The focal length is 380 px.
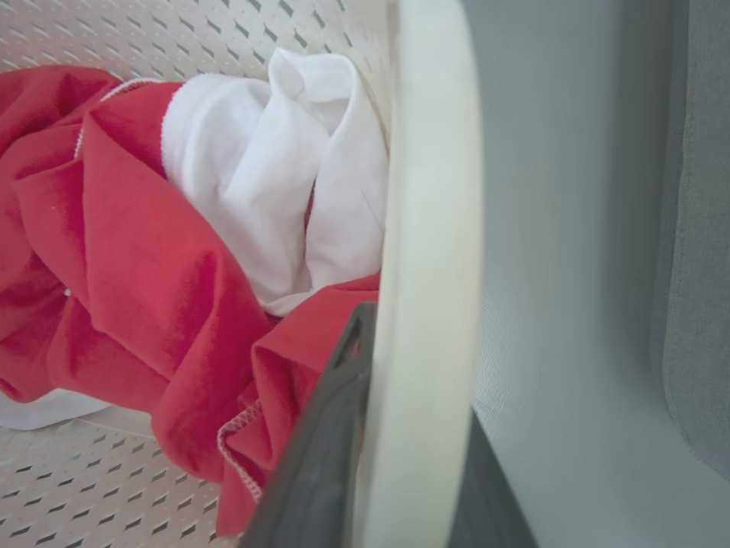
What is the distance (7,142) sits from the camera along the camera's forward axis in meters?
0.173

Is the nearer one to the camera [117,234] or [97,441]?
[117,234]

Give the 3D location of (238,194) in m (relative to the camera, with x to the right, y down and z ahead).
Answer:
(-0.048, -0.030, 0.150)

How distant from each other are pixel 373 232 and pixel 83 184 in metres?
0.107

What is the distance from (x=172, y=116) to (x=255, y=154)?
0.114 ft

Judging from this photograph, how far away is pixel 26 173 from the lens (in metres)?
0.168

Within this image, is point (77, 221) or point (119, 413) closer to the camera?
point (77, 221)

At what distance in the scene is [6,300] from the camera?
0.167 meters

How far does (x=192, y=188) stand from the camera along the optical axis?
149 millimetres

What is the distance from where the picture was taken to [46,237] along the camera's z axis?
15.2 centimetres

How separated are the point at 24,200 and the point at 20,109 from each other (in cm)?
5.4

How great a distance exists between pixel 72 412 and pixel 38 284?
8.2cm

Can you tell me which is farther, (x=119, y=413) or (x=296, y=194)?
(x=119, y=413)

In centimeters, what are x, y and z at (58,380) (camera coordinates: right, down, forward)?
(-13.4, 4.6, 16.7)

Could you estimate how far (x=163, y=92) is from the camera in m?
0.157

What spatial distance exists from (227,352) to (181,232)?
0.152 ft

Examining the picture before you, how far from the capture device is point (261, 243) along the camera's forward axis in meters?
0.156

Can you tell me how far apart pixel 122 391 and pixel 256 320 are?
78 mm

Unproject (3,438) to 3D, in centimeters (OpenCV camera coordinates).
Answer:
(-18.2, 8.2, 18.7)

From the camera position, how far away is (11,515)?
13.9cm

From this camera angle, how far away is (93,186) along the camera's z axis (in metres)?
0.141
